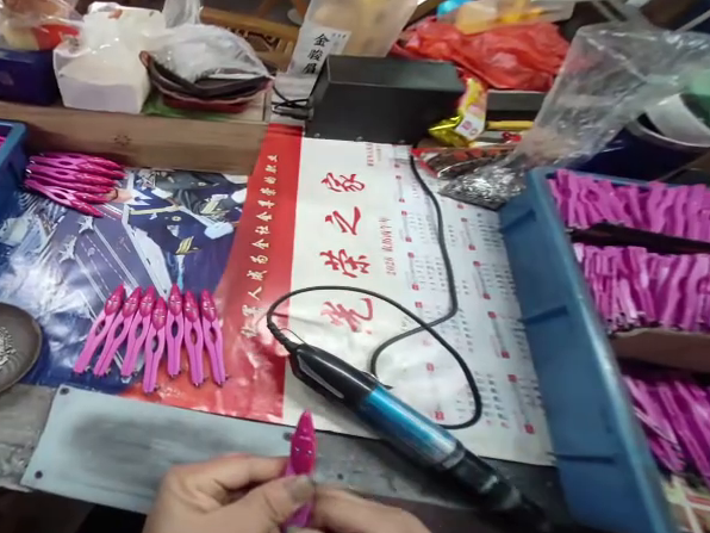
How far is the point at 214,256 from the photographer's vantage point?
39.4 centimetres

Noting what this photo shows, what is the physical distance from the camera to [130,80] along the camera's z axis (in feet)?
1.082

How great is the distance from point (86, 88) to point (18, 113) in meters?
0.103

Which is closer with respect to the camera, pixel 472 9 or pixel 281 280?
pixel 281 280

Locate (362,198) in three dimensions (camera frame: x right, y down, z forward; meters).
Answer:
(0.007, -0.113, 0.531)

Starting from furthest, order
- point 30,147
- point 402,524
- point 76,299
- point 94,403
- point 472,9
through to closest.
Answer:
point 472,9
point 30,147
point 76,299
point 94,403
point 402,524

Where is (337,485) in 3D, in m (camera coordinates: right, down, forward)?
(-0.012, 0.223, 0.313)

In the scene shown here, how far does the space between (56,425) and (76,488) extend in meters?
0.059

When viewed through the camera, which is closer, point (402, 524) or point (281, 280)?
point (402, 524)

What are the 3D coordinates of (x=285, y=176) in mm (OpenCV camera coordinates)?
(-85, -158, 509)

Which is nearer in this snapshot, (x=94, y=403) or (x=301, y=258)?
(x=94, y=403)

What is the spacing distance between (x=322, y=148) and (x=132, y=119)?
0.897ft

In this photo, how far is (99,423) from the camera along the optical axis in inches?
9.74

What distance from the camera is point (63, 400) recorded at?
0.803 feet

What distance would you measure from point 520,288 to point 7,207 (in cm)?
57.9

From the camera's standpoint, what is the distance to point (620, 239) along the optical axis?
1.519 feet

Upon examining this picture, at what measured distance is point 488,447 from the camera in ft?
1.252

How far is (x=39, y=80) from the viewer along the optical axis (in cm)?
29.6

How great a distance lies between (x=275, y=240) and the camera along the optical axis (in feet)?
1.440

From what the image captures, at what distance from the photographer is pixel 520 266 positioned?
505 mm

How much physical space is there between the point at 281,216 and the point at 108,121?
0.835 ft

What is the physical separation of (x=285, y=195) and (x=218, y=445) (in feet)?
1.214

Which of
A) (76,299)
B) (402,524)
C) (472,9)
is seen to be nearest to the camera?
(402,524)
